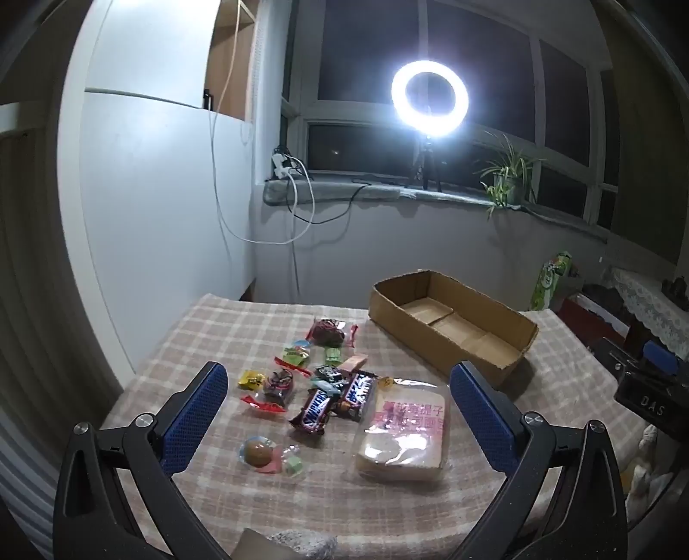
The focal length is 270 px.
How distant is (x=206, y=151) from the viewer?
0.46m

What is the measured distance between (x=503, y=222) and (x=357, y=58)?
126.0 cm

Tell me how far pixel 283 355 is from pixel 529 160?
1.92 meters

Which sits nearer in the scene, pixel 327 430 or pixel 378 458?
pixel 378 458

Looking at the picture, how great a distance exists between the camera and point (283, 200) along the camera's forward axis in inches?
30.71

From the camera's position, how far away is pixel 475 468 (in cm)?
20.3

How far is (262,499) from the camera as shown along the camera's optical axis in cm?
17.5

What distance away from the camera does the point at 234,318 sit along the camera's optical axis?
0.44 meters

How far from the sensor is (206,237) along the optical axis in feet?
1.72

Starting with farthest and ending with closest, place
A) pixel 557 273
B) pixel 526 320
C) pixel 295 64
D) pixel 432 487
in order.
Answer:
pixel 295 64 → pixel 557 273 → pixel 526 320 → pixel 432 487

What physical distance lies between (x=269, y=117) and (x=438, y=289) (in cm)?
81.2

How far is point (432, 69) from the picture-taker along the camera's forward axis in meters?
0.62

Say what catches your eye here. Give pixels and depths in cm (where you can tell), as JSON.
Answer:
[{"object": "checked tablecloth", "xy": [206, 327], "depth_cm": 40.9}, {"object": "empty cardboard box", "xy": [452, 327], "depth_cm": 44.5}, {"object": "bagged sandwich bread", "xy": [402, 435], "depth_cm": 22.1}, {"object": "bright ring light", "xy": [429, 99]}, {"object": "round sweet", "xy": [258, 452], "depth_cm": 21.2}, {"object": "white wall", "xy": [150, 215], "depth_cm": 32.7}]

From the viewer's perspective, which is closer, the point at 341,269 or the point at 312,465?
the point at 312,465

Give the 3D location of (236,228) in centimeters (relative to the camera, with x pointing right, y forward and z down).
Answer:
(-29.1, 69.3, -16.1)

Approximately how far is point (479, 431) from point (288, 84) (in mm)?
1648

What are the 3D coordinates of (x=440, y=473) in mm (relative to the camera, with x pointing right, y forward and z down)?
(101, 205, 189)

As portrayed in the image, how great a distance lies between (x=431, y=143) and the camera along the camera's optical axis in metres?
0.77
